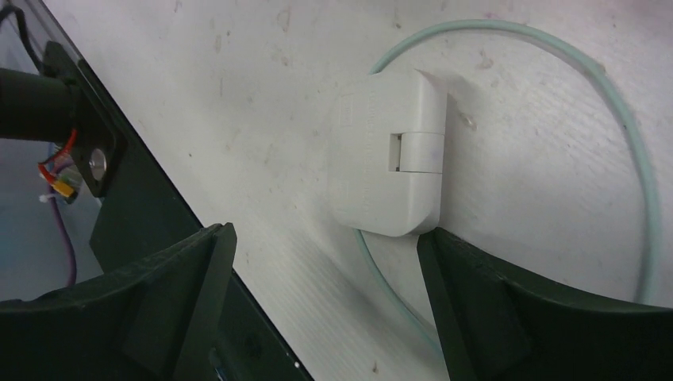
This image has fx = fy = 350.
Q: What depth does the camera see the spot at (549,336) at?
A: Looks like 63 millimeters.
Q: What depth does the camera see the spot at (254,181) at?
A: Looks like 214 millimeters.
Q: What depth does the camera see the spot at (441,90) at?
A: Looks like 128 millimeters.
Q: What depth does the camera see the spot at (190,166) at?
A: Looks like 251 millimeters.
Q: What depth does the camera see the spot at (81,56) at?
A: Looks like 361 millimeters.
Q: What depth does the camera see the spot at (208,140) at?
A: Looks like 239 millimeters.
